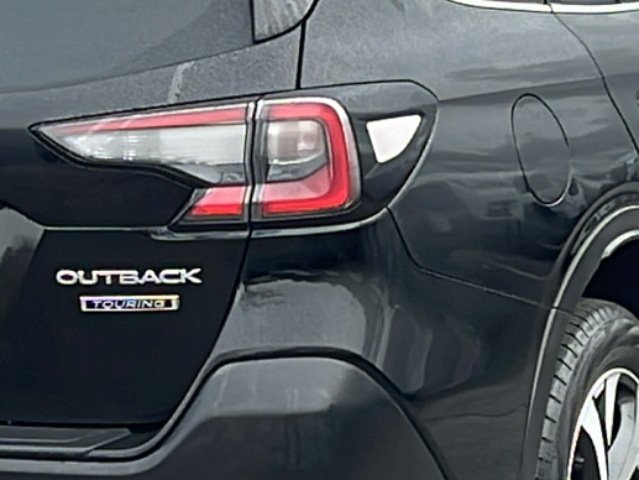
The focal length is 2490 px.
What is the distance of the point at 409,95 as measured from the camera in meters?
3.97

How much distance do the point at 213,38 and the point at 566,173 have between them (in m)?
0.77

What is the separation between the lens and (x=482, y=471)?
407cm

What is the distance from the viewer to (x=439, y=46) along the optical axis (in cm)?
412

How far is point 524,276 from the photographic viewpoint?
13.6 feet

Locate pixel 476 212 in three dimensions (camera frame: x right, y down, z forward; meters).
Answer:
(0.25, -0.05, 4.05)

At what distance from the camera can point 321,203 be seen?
380 centimetres

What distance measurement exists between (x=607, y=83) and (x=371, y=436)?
40.8 inches

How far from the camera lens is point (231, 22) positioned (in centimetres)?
390

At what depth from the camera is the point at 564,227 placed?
428cm

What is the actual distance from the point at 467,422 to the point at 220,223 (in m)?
0.56

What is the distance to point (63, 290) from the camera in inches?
151

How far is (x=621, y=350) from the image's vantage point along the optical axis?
4487 mm

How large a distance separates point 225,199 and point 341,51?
326mm

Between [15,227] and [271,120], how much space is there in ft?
1.42

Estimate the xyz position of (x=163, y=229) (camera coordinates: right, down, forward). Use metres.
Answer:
(-0.24, -0.02, 3.79)

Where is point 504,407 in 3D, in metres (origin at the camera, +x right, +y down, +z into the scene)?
(0.30, 0.28, 4.12)
